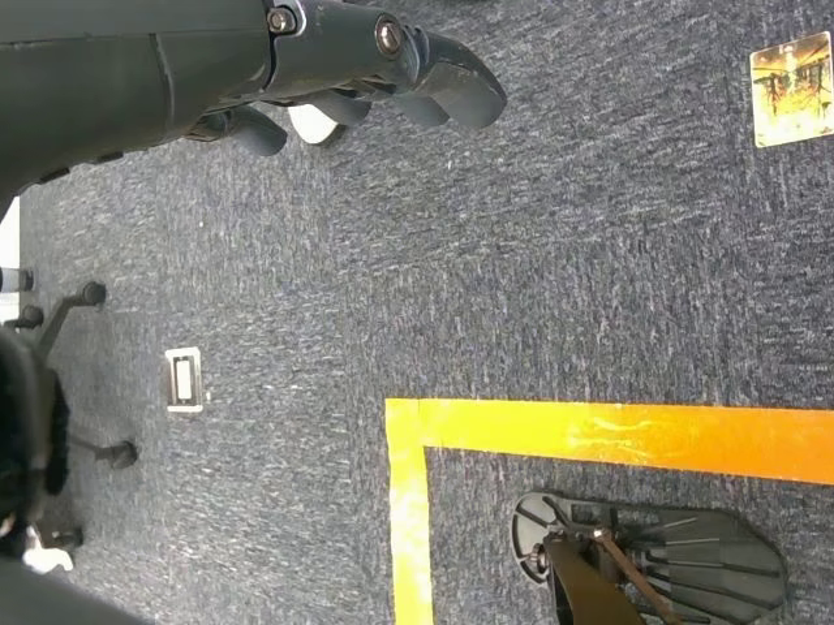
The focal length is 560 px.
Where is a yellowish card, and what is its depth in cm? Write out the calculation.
Position in the image: (790, 65)
Opposite edges: (789, 41), (796, 140)
Size in pixels = √((796 - 789)² + (140 - 41)²) = 99 px
Actual size ≈ 8.0 cm
Distance = focal length × actual size / size in pixels = 560 × 8.0 / 99 = 45.3 cm
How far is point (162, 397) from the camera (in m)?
1.069
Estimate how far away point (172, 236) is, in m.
1.040
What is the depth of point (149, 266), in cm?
109.7
